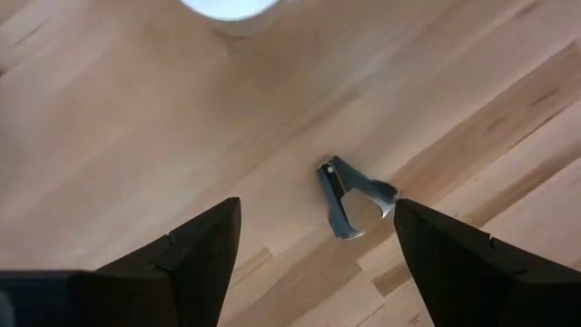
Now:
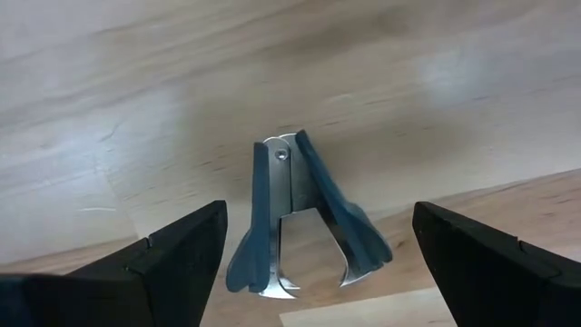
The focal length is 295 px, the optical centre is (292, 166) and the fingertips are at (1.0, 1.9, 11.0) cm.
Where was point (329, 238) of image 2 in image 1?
[370, 198]
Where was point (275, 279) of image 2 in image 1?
[351, 232]
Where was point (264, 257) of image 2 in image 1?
[342, 222]
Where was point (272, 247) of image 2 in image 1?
[343, 216]
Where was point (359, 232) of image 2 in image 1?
[380, 190]
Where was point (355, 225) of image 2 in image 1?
[377, 187]
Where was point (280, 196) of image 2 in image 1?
[336, 189]
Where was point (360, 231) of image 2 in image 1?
[381, 188]
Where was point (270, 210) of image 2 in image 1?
[335, 198]
